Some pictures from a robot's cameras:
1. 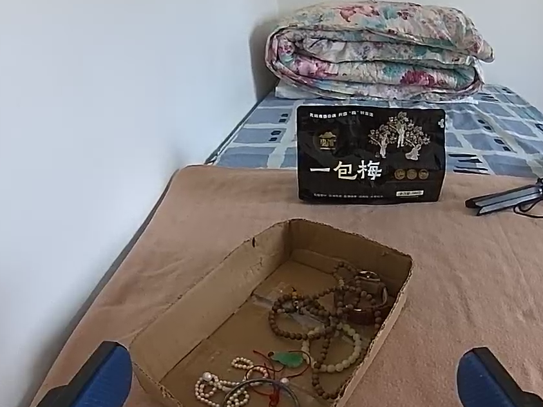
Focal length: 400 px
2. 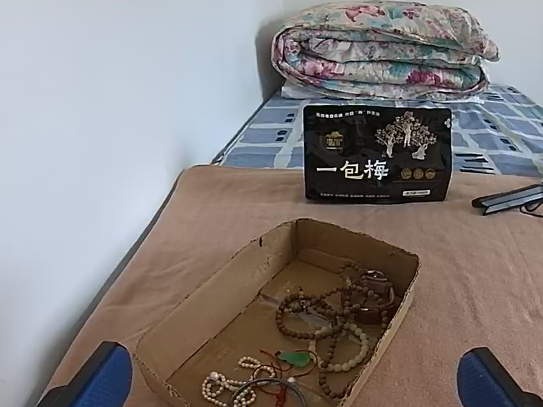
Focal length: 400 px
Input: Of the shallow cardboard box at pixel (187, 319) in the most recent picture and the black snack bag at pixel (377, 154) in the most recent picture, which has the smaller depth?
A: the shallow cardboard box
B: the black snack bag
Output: A: the shallow cardboard box
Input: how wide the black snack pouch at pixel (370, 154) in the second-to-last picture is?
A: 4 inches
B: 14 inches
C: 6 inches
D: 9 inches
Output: C: 6 inches
